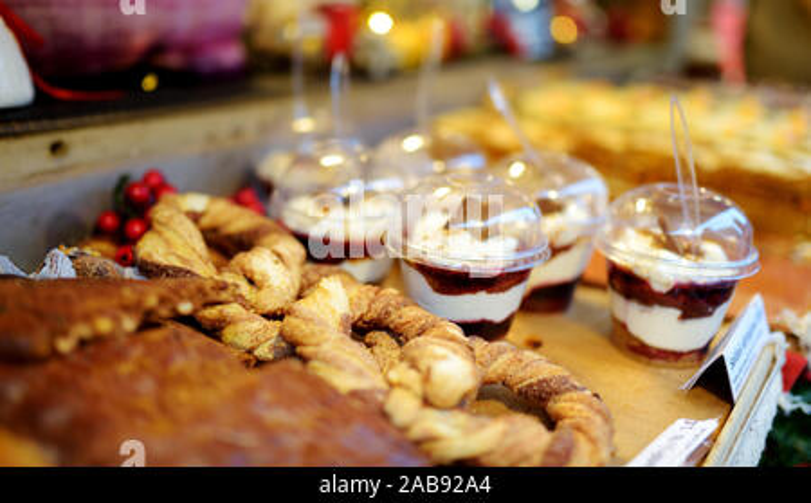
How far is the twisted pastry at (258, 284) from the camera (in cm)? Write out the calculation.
Opposite edges: (222, 276), (301, 276)
True size: about 4.2 cm
Size in pixels = 301 - 222 = 79 px
Focal length: about 1070 px
Distance from the camera = focal length * true size / size in pixels = 1070 * 4.2 / 79 = 56.9 cm
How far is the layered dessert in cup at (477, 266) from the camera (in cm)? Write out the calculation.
Opposite edges: (396, 208), (530, 278)
True size: about 8.4 cm
Size in pixels = sqrt((530 - 396)^2 + (278 - 208)^2) = 151 px
Distance from the camera = focal length * true size / size in pixels = 1070 * 8.4 / 151 = 59.5 cm
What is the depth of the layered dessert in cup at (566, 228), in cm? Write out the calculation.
Opposite edges: (535, 151), (567, 309)
True size: about 10.0 cm
Size in pixels = sqrt((567 - 535)^2 + (309 - 151)^2) = 161 px
Distance from the camera = focal length * true size / size in pixels = 1070 * 10.0 / 161 = 66.5 cm
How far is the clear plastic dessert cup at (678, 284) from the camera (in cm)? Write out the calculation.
Opposite edges: (677, 183), (677, 364)
True size: about 10.1 cm
Size in pixels = 364 - 183 = 181 px
Distance from the camera = focal length * true size / size in pixels = 1070 * 10.1 / 181 = 59.7 cm
